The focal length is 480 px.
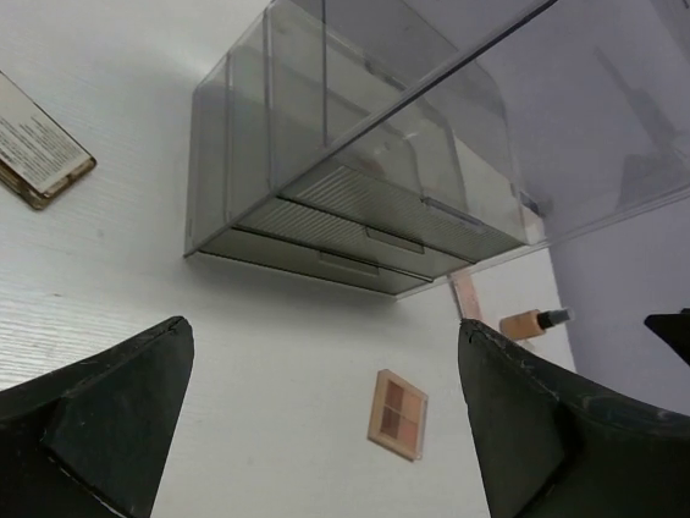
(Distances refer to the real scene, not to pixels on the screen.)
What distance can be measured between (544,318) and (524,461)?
594 millimetres

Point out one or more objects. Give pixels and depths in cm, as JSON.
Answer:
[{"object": "flat tan-edged palette", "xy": [14, 131], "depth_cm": 29.4}, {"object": "square tan palette", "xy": [397, 414], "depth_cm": 45.9}]

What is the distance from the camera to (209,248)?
1.205 ft

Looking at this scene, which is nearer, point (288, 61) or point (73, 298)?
point (73, 298)

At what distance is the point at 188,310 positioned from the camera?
34.8 centimetres

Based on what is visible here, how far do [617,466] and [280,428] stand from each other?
1.102ft

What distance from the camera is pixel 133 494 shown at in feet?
0.35

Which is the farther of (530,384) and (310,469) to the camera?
(310,469)

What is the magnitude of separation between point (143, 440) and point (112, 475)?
14 mm

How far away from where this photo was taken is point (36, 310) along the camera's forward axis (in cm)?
27.9

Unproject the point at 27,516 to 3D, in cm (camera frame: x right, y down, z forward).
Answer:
(-4.9, 3.9, 7.1)

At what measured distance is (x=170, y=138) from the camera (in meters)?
0.39

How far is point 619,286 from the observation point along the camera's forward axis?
2.790ft

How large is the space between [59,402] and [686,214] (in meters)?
0.97

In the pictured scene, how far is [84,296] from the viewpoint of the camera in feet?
0.99

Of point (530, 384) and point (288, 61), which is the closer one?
point (530, 384)

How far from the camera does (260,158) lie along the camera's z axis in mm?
314

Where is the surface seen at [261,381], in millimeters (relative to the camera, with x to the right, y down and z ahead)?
(-65, 96, 371)
